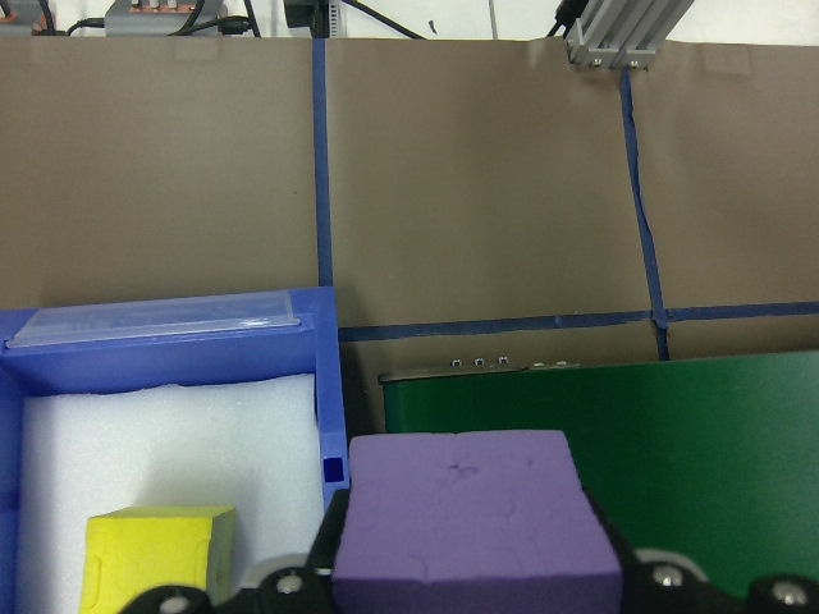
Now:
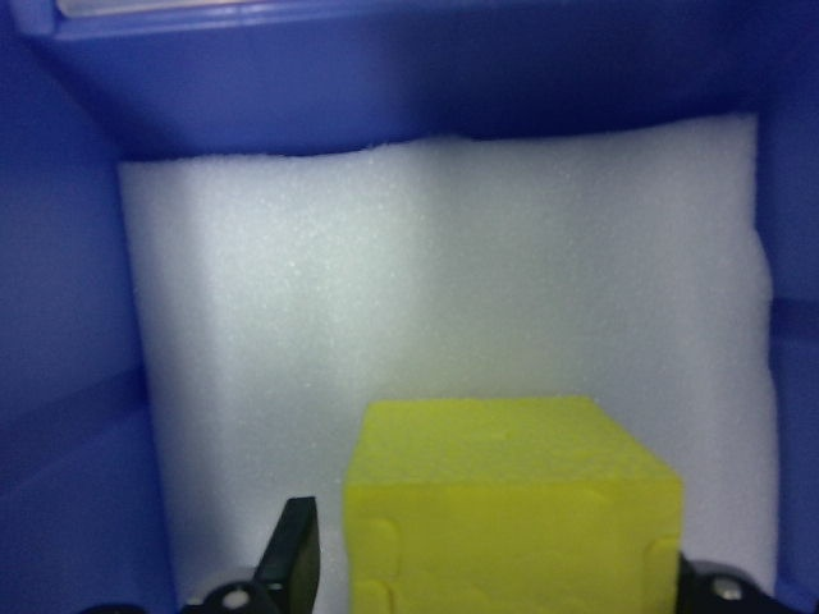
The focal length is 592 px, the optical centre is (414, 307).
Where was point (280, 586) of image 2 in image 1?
on the gripper
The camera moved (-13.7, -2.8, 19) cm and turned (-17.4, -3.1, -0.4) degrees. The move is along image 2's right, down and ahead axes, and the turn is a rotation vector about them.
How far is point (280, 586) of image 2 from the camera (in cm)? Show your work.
Match in image 1: it moves with the camera, so can't triangulate
Depth by eye ~ 11.2 cm
